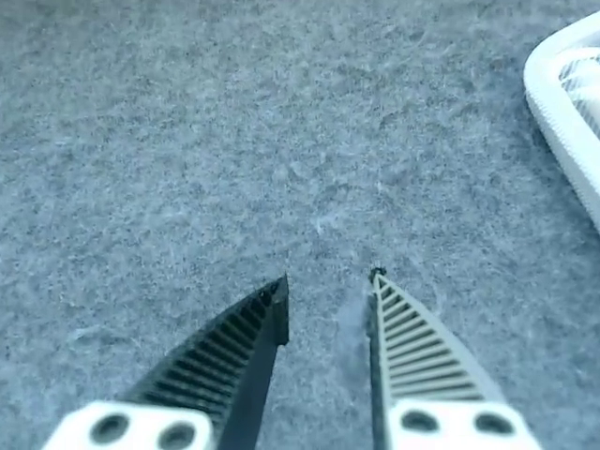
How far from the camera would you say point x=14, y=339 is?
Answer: approximately 17.1 cm
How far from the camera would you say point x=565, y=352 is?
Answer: approximately 14.5 cm
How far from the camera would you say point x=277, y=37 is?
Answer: approximately 20.5 cm
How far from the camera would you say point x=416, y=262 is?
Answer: approximately 16.1 cm
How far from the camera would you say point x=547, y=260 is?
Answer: approximately 15.6 cm
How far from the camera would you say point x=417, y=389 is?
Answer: approximately 8.2 cm
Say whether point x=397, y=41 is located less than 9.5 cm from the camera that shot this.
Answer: nope
